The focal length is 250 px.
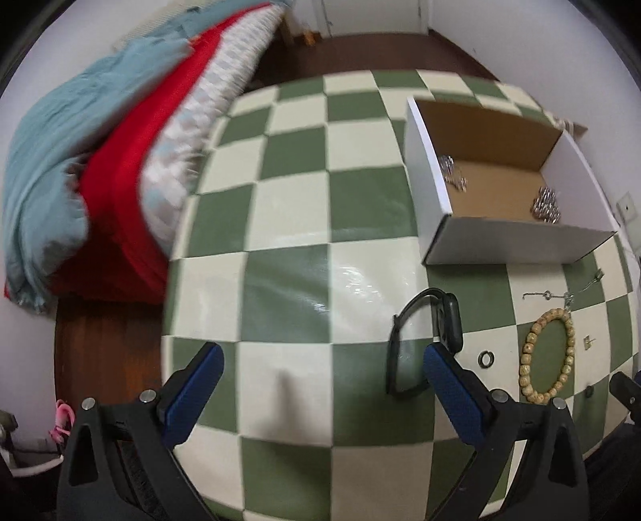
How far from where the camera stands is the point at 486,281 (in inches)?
6.57

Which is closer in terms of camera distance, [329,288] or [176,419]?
[176,419]

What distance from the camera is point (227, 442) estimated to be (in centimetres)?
16.0

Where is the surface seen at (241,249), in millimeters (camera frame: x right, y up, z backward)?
(-74, 21, -217)

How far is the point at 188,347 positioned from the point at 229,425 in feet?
0.262

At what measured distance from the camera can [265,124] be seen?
0.919 feet

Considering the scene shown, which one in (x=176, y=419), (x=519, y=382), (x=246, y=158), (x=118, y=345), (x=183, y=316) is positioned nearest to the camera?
(x=176, y=419)

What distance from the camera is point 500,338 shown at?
5.91 inches

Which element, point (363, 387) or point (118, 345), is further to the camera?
point (118, 345)

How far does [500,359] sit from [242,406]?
0.682 feet

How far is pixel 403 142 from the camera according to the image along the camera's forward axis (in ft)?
0.688

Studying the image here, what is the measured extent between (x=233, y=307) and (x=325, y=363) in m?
0.091

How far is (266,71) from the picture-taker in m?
1.231

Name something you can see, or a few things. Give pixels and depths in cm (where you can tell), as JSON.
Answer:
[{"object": "open cardboard box", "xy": [517, 236], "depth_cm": 12.3}, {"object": "thin silver chain", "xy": [566, 296]}, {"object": "wooden bead bracelet", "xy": [547, 356]}, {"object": "table", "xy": [289, 192], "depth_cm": 22.9}, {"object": "black smartwatch", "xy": [424, 340]}]

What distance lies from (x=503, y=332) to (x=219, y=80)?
2.135 feet

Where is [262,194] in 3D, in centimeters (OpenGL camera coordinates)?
(-6.0, 7.9, -23.5)

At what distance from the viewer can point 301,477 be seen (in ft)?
0.465

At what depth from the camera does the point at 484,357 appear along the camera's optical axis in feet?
0.488
